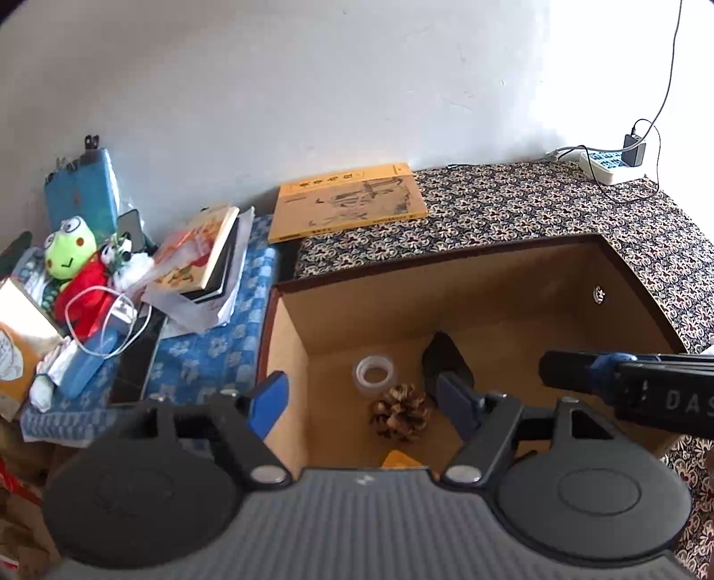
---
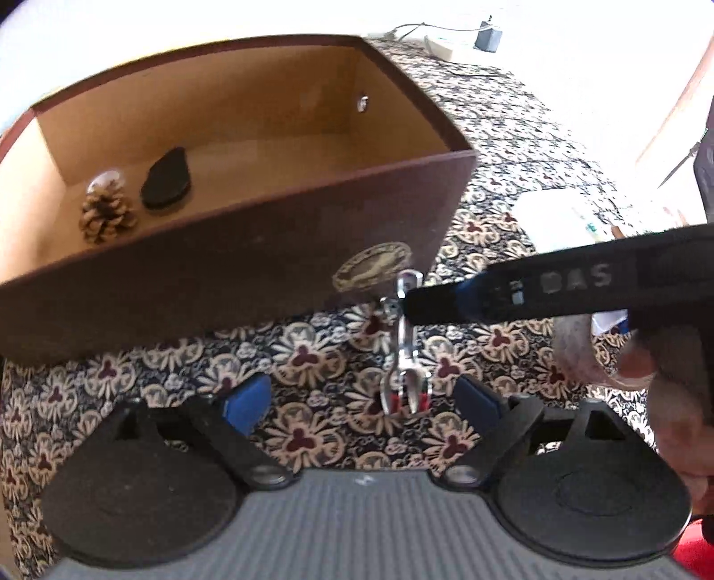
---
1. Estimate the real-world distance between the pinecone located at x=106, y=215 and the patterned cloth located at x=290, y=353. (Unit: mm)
Just about 172 mm.
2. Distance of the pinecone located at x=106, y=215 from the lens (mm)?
182 mm from the camera.
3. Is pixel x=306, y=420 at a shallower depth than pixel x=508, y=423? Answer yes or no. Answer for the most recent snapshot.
no
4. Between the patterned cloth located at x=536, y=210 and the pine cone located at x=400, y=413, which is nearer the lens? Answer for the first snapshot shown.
It's the pine cone.
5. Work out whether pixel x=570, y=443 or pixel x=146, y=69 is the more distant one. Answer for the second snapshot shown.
It would be pixel x=146, y=69.
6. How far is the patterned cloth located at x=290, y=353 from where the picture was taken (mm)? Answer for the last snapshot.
Depth: 189 mm.
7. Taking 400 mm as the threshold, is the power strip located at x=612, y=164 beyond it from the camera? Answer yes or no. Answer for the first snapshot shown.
yes
